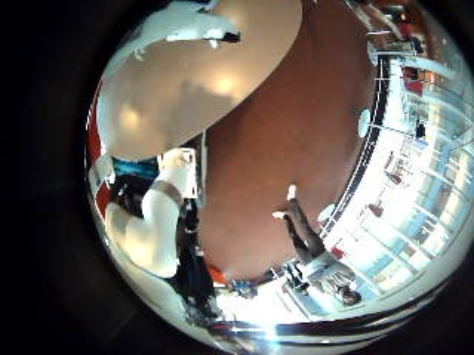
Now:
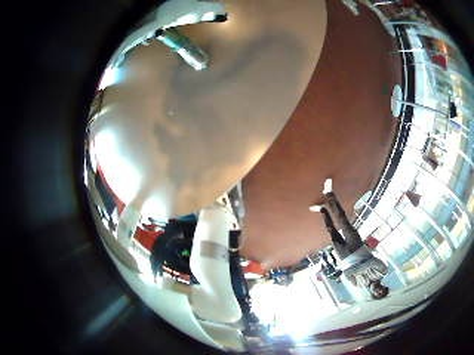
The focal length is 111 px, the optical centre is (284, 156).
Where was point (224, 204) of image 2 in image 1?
[189, 162]
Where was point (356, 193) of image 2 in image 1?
[319, 204]
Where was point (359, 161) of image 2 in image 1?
[323, 173]
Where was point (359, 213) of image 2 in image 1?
[323, 225]
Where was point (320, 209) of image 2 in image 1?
[283, 215]
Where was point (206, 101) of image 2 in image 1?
[209, 66]
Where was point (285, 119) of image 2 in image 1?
[251, 88]
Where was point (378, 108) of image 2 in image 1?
[345, 127]
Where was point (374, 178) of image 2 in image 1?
[337, 191]
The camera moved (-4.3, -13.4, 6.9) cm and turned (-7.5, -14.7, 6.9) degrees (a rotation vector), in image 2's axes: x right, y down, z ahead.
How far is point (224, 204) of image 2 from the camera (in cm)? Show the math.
Match in image 1: (189, 162)
Lens distortion: too large to triangulate
Depth by eye ≈ 28.4 cm
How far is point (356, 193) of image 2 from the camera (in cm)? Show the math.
Match in image 1: (319, 204)
Lens distortion: too large to triangulate
Depth by eye ≈ 190.0 cm
